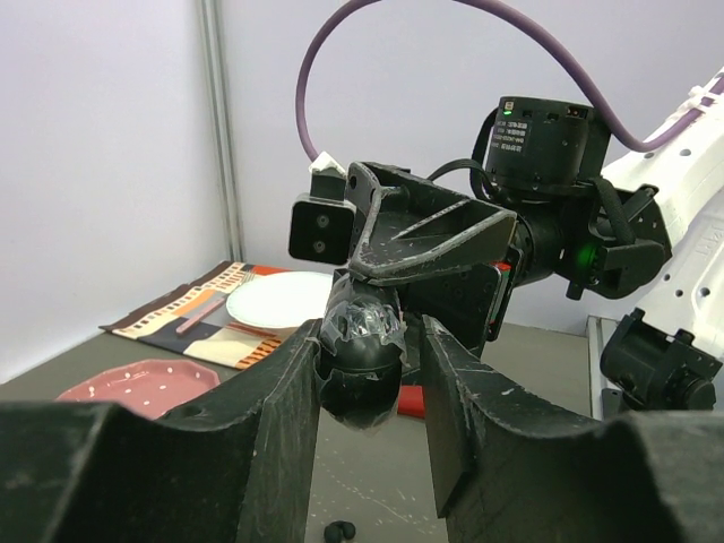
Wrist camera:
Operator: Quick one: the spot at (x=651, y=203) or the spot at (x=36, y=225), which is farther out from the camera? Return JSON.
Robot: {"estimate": "spot at (x=36, y=225)"}
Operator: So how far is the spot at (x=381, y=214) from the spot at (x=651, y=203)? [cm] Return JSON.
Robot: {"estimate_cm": 20.1}
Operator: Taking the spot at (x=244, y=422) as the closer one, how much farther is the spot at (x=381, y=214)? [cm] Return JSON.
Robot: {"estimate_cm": 14.4}
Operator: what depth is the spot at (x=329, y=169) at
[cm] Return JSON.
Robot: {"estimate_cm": 29.6}
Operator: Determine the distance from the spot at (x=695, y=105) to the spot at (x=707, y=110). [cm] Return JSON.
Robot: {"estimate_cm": 0.9}
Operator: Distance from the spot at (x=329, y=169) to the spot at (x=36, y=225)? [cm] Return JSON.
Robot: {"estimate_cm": 53.3}
